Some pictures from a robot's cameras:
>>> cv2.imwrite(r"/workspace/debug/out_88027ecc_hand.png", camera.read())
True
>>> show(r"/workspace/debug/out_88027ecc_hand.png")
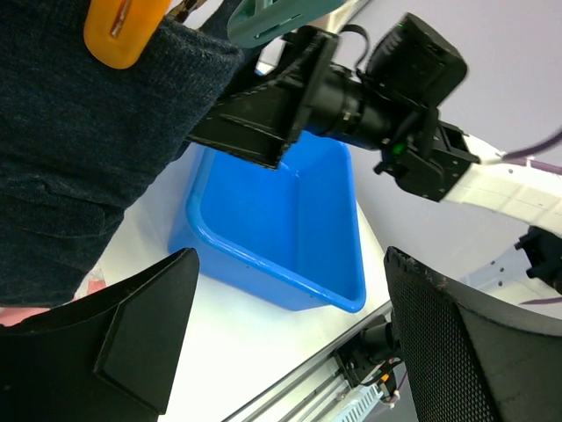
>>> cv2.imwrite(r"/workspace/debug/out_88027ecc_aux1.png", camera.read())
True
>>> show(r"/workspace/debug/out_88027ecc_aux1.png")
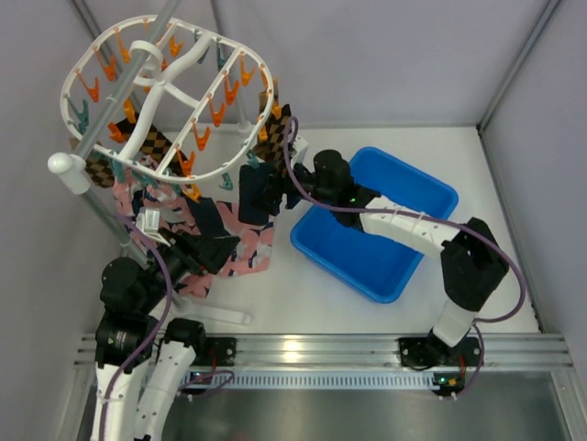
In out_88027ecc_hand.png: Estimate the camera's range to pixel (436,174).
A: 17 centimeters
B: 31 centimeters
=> B
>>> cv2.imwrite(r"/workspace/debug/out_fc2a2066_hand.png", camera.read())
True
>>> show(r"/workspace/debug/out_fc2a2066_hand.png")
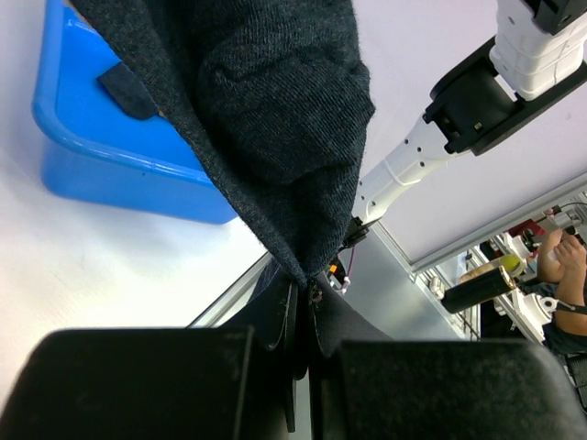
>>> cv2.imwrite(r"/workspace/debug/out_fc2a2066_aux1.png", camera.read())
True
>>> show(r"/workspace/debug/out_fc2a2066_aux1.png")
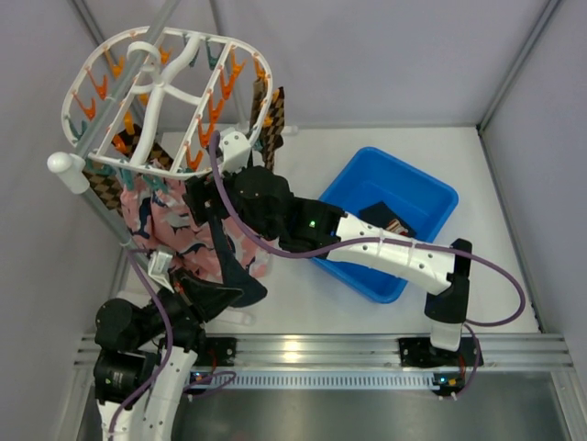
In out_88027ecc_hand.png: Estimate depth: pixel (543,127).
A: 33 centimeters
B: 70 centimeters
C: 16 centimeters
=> B
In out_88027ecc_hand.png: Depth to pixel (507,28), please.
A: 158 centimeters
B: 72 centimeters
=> B
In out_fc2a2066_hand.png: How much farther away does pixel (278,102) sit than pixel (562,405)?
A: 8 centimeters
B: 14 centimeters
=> A
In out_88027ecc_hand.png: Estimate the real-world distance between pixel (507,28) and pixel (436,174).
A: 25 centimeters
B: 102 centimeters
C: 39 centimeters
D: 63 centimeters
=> D
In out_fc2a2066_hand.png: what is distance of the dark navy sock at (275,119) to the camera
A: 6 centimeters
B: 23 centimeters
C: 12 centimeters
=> C
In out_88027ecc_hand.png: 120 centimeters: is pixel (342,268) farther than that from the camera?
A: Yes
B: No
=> B
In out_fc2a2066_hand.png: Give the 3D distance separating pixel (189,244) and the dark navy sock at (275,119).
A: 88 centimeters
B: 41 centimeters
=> B
